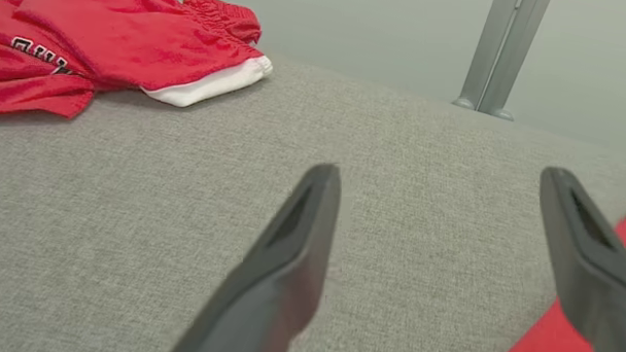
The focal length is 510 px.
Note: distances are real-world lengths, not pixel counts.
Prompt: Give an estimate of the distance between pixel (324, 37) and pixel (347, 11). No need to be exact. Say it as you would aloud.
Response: five centimetres

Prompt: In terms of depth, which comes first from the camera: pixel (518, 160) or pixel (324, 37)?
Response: pixel (518, 160)

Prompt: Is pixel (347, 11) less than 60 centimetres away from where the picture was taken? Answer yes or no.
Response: no

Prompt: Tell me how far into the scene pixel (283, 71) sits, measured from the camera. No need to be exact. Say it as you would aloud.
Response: forty-three centimetres

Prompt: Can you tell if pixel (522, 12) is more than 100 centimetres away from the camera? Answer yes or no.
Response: no

